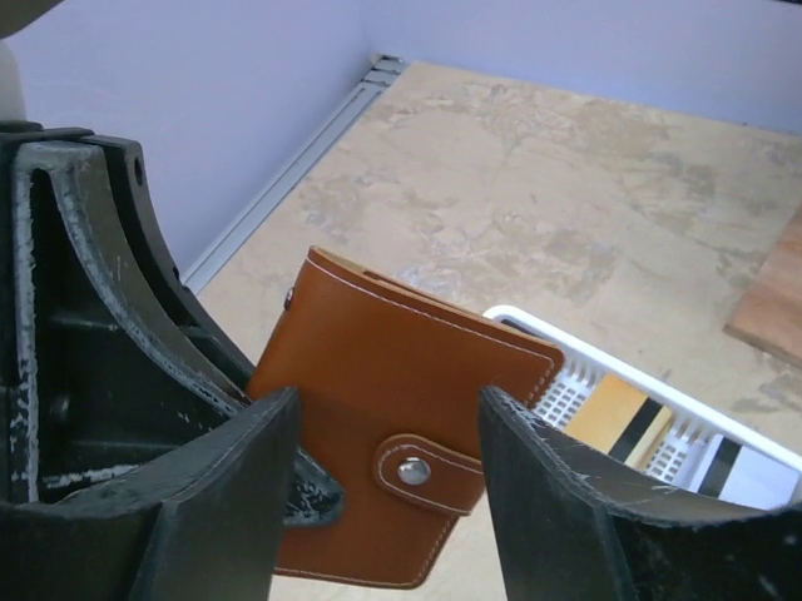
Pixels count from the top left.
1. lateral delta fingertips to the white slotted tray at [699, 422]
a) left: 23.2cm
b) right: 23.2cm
b
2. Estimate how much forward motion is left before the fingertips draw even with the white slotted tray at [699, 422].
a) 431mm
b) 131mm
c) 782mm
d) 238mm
b
